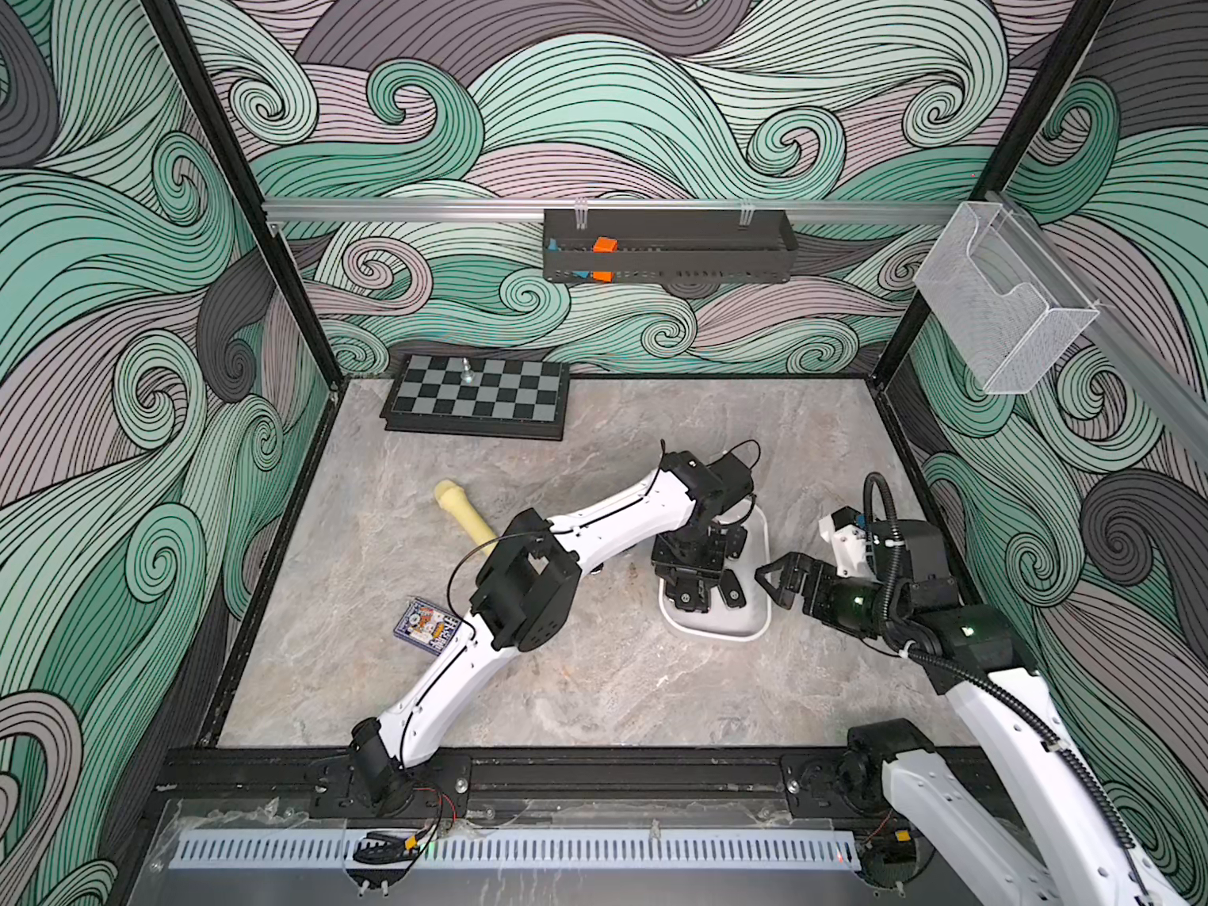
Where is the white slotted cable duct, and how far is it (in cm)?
(831, 847), 70.9 cm
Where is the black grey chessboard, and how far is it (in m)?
(432, 393), 1.155 m
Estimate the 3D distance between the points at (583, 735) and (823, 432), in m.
0.72
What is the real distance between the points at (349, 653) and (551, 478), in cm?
43.2
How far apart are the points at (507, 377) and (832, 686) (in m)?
0.79
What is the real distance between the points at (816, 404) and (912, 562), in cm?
67.6
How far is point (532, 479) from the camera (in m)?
1.07
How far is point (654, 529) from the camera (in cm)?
65.5
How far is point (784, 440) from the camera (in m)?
1.13
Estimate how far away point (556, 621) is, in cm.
59.4
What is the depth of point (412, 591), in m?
0.93
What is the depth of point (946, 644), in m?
0.51
